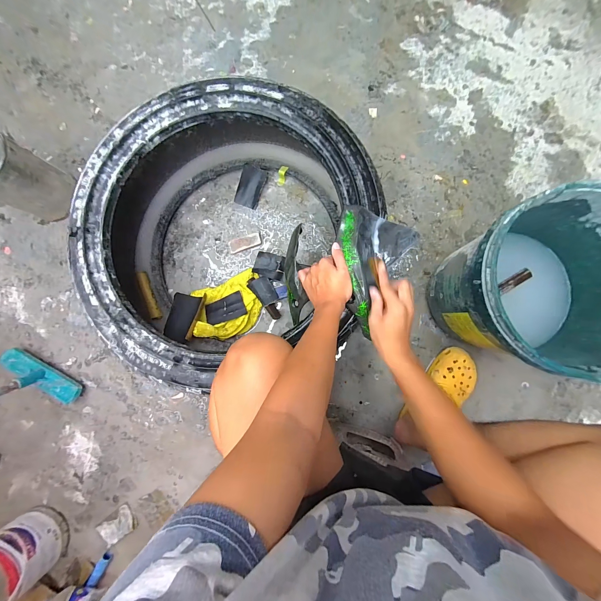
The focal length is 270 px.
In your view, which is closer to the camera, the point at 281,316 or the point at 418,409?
the point at 418,409

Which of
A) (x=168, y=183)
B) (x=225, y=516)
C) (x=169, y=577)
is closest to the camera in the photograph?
(x=169, y=577)

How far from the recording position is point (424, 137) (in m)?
0.781

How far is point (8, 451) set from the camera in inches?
30.99

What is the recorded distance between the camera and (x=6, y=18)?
0.945m

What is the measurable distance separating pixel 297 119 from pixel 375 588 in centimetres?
67.8

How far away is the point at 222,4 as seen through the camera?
0.863 meters

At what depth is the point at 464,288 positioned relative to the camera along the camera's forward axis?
1.736 ft

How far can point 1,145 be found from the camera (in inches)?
25.58

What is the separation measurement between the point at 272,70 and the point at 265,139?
0.906ft

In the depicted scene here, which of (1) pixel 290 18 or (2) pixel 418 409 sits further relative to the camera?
(1) pixel 290 18

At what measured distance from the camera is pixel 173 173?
780mm

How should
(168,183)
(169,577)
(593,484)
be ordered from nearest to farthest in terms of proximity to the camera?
1. (169,577)
2. (593,484)
3. (168,183)

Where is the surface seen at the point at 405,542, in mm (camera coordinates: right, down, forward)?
(79, 183, 202)

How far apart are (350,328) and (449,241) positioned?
455 millimetres

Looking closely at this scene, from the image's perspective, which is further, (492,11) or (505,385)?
(492,11)

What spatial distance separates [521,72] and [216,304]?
110.8 centimetres

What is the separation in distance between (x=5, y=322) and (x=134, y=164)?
2.314 feet

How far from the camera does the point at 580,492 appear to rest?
31.8 centimetres

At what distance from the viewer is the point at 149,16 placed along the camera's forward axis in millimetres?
883

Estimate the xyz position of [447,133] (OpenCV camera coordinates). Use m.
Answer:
(0.429, -0.487, 0.780)

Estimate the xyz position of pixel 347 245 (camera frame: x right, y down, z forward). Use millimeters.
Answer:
(84, -99, 484)

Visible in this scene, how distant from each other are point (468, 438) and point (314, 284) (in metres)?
0.315
